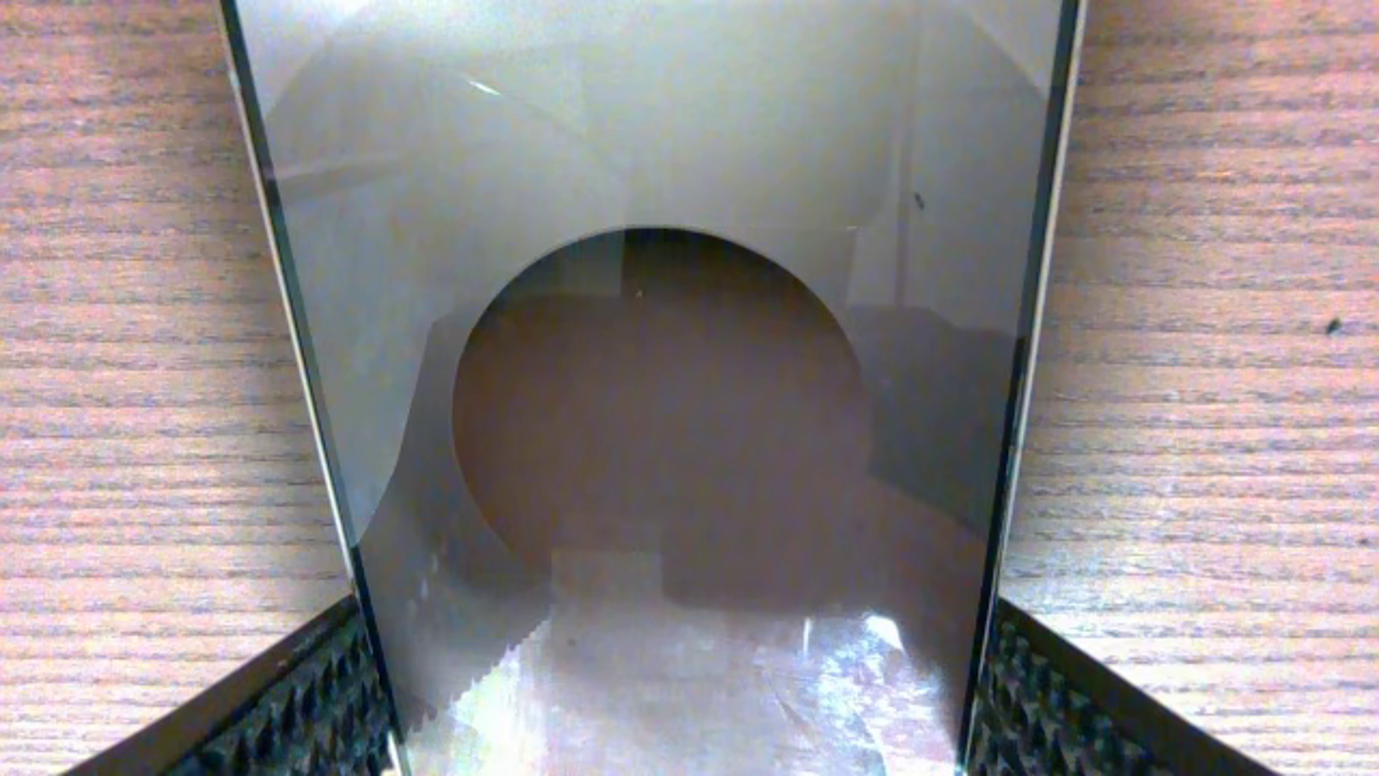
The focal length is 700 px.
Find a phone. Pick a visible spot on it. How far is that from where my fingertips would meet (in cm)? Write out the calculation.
Where the fingertips would meet: at (688, 637), depth ≈ 9.5 cm
Phone: at (662, 223), depth ≈ 6.9 cm
Ahead = object depth − fingertip depth = 6.9 − 9.5 = -2.6 cm
Right of the fingertips ≈ -0.2 cm
Down from the fingertips ≈ -5.0 cm
Distance = √(ahead² + right² + down²) = √((-2.6)² + (-0.2)² + (-5.0)²) = 5.6 cm
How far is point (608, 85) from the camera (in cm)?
6.4
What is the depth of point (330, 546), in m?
0.093
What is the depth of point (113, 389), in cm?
8.5
